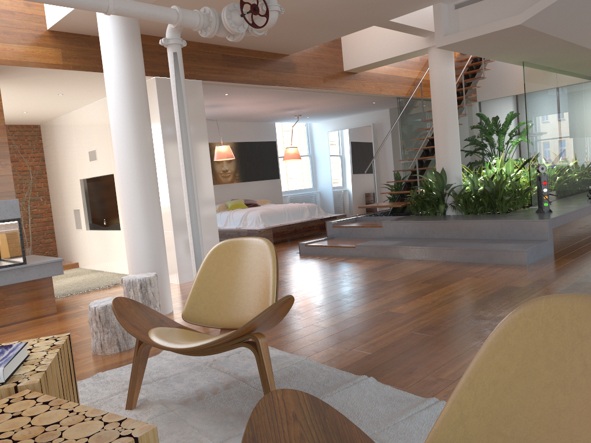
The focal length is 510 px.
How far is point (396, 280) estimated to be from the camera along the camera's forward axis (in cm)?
483

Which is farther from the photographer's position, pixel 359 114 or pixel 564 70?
pixel 359 114

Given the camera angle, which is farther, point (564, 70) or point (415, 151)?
point (415, 151)

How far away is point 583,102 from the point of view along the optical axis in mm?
8306

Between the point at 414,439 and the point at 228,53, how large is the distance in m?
5.26

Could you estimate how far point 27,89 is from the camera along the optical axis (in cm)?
549

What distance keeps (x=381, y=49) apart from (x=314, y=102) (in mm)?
2138

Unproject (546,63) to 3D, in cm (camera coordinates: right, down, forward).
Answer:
(341, -215, 696)

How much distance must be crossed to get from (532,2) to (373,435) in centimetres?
445

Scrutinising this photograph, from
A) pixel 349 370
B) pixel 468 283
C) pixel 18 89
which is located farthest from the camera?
pixel 18 89

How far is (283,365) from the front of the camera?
2.85 meters

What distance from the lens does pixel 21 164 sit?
787cm

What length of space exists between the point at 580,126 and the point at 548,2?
4.29 m

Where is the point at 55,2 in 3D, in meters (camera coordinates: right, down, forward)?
(-1.41, -1.30, 3.02)

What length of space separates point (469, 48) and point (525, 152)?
5.38 metres

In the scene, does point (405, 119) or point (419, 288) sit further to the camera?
point (405, 119)

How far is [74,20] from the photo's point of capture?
14.9ft

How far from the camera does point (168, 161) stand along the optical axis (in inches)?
221

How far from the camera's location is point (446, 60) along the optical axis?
21.7ft

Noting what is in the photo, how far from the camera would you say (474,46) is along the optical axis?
5496 millimetres

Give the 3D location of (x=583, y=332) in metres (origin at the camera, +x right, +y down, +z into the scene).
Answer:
(0.59, 0.23, 1.05)

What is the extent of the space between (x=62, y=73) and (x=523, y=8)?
4463mm

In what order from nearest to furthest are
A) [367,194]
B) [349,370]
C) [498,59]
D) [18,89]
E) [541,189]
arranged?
[349,370], [18,89], [541,189], [498,59], [367,194]
